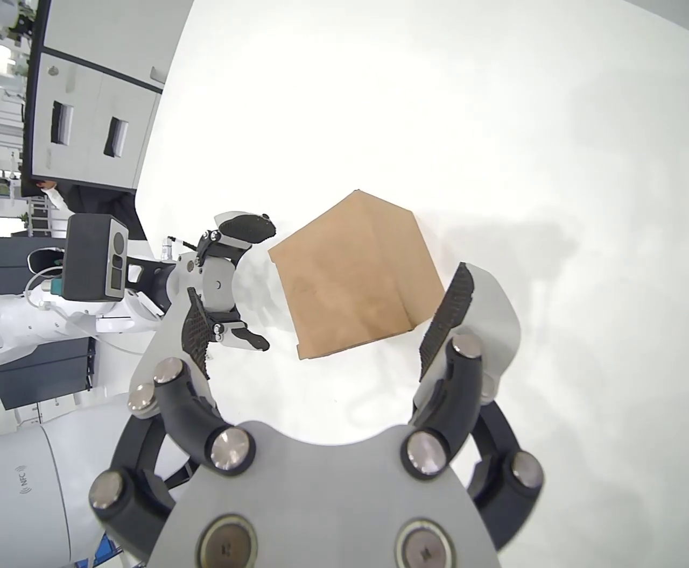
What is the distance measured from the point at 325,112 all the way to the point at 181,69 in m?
0.39

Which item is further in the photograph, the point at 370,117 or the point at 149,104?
the point at 149,104

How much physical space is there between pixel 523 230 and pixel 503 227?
0.01 metres

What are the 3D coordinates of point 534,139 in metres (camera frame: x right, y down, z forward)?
(0.130, -0.086, 0.152)

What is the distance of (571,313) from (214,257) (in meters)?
0.30

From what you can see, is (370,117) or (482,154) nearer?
(482,154)

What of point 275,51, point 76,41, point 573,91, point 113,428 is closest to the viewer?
point 573,91

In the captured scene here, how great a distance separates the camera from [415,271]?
5.74 inches

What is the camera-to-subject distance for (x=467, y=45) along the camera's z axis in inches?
6.77

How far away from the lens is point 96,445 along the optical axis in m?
0.39

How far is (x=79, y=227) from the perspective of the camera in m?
0.19

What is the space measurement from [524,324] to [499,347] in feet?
0.39

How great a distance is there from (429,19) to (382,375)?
0.30 meters

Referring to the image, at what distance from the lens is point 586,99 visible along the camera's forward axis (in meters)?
0.13

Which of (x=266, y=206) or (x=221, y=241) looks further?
(x=266, y=206)

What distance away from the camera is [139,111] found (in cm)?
75.0

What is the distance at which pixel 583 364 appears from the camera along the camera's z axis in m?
0.14

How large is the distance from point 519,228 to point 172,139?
0.58m

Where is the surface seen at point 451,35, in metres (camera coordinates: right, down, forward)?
(0.092, -0.179, 0.178)

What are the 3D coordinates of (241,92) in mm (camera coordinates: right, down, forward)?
(-120, -250, 346)

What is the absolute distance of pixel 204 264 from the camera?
10.39 inches

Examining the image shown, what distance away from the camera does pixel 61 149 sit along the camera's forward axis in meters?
0.73

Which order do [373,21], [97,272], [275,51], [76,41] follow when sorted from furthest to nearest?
1. [76,41]
2. [275,51]
3. [373,21]
4. [97,272]
